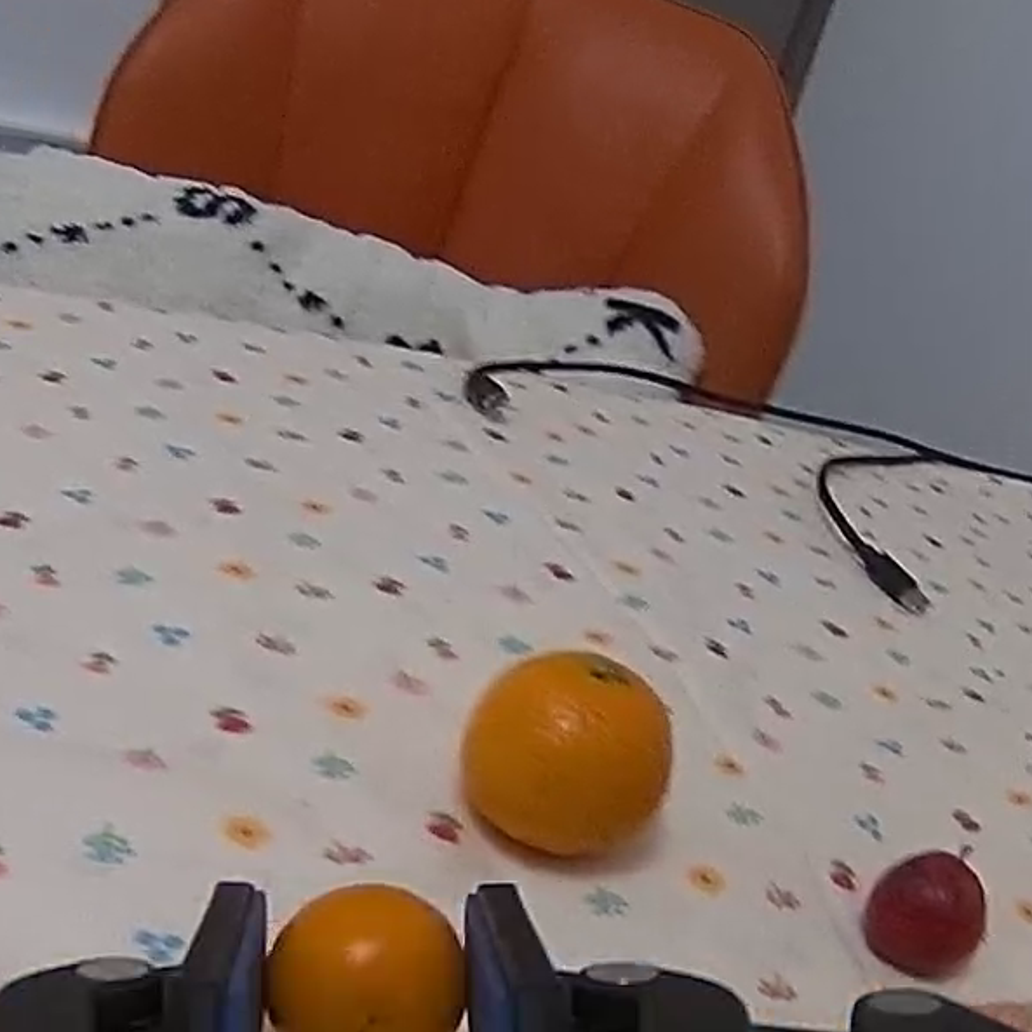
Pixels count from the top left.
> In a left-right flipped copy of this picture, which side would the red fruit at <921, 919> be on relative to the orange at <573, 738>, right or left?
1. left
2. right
1
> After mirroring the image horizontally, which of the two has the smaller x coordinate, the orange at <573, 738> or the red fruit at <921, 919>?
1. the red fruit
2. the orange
1
